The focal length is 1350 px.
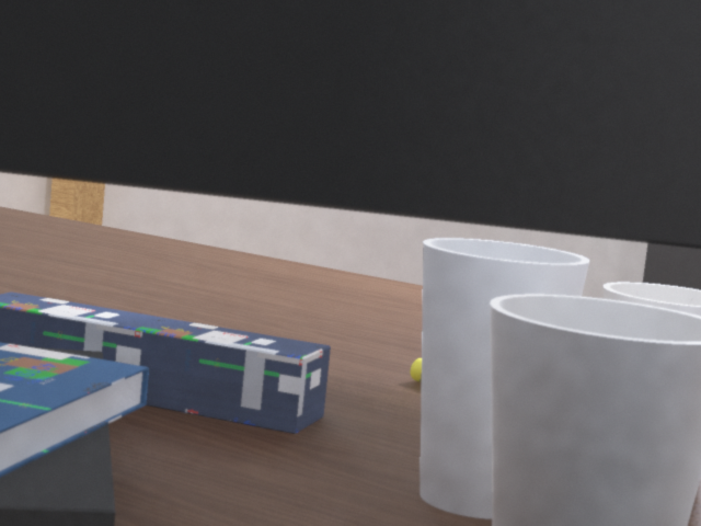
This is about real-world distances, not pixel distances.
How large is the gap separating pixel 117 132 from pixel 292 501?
26.8cm

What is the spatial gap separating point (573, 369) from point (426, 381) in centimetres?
14.2

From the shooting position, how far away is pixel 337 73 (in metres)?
0.33

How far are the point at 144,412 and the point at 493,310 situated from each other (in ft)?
0.88

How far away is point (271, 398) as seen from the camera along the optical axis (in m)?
0.67

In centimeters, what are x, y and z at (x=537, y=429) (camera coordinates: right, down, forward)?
(6.3, 5.6, 45.4)

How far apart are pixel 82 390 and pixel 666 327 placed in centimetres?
22.9

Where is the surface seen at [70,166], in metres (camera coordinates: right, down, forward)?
(-0.070, -0.024, 0.337)

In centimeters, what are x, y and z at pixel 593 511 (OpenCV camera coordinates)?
(8.1, 8.3, 45.1)

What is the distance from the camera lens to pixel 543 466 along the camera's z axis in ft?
1.49

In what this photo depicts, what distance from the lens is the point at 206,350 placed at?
0.68 meters

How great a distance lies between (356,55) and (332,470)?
323 millimetres

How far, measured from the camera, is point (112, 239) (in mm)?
1323

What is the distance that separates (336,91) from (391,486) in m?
0.31

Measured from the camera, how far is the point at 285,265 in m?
1.26

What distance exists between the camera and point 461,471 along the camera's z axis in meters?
0.57

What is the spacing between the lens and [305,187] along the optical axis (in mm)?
333

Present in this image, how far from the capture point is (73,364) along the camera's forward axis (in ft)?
1.90
